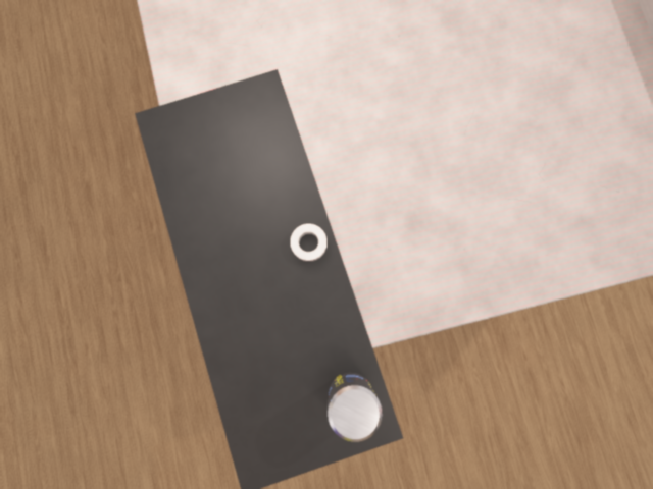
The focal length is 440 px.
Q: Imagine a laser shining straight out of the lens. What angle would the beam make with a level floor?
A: 81°
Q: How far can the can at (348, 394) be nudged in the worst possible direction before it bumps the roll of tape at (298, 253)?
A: 17.7 cm
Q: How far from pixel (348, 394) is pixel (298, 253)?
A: 22.6 cm
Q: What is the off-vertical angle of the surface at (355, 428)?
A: 90°
